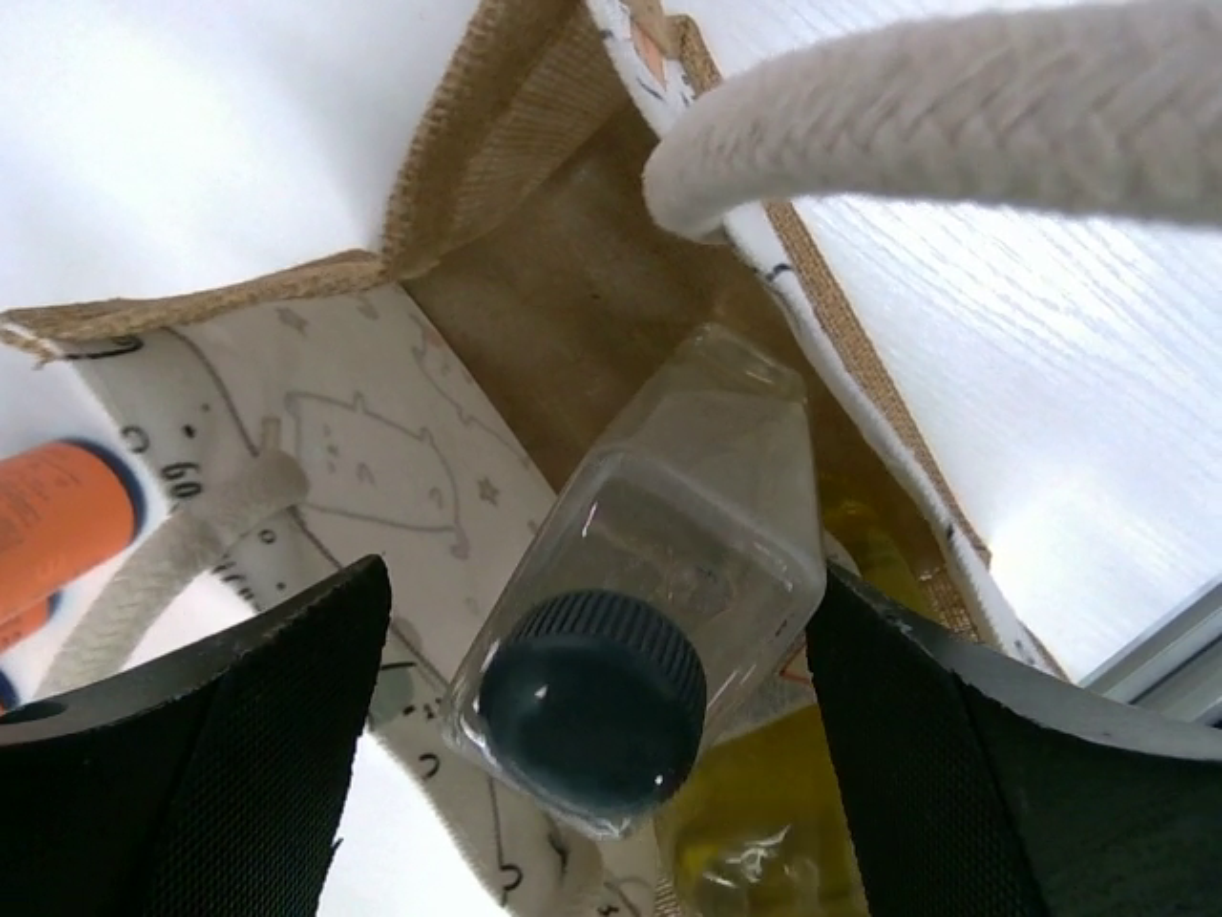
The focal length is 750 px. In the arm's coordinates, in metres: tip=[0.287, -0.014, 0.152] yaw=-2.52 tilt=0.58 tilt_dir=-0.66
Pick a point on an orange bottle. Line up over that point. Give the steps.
Orange bottle: pixel (69, 495)
Spot straight below the gripper: (592, 566)
Offset right in the image ≈ -0.230 m
Offset up in the image ≈ -0.039 m (measured in the arm's xy plane; from this camera angle, the point appears above the landing spot)
Image right, in the arm's axes = (cos(yaw), sin(yaw)) = (cos(-2.52), sin(-2.52)) = (-0.813, -0.582)
Image up, in the arm's axes = (-sin(yaw), cos(yaw)) = (0.582, -0.813)
Move = offset right · image right + offset up · image up = -0.230 · (-0.813, -0.582) + (-0.039) · (0.582, -0.813) = (0.164, 0.166) m
New position = tip + move = (0.287, -0.014) + (0.164, 0.166) = (0.451, 0.152) m
Distance to move = √(0.164² + 0.166²) = 0.233 m
Lined up before the move (within 0.02 m)? 0.233 ≥ 0.02, so no
